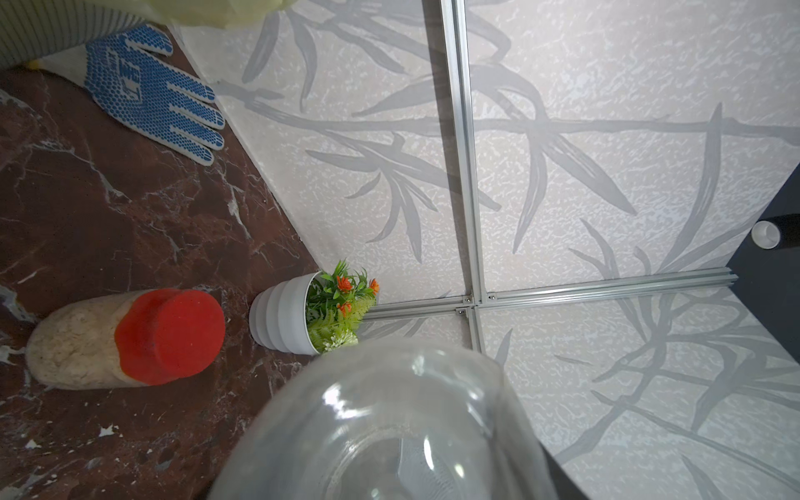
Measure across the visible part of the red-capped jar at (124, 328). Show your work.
Physical size ≈ 6.8 cm
Opposite edges: (121, 294), (129, 386)
Apparent size = √((129 − 121)² + (386 − 294)²) = 92 px
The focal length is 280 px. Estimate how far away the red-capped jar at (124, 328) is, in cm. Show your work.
Distance from the camera = focal length × physical size ÷ apparent size = 280 × 6.8 ÷ 92 = 20.7 cm
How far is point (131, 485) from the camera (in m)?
0.28
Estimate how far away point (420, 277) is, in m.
0.76
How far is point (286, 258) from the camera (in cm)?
57.5
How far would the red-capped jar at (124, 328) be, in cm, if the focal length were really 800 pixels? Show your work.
Distance from the camera = focal length × physical size ÷ apparent size = 800 × 6.8 ÷ 92 = 59.1 cm
